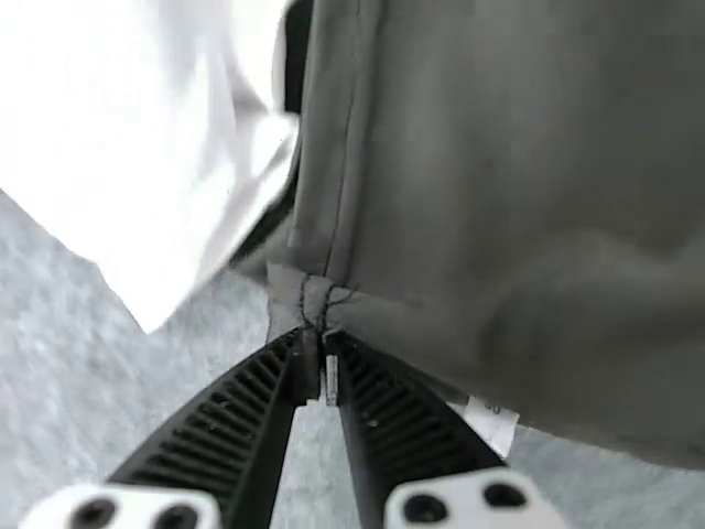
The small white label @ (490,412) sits 14.6 cm from the camera.
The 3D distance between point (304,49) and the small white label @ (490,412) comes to 11.3 cm.
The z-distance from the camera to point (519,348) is 14.1 cm.
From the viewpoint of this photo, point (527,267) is 13.9 cm away.
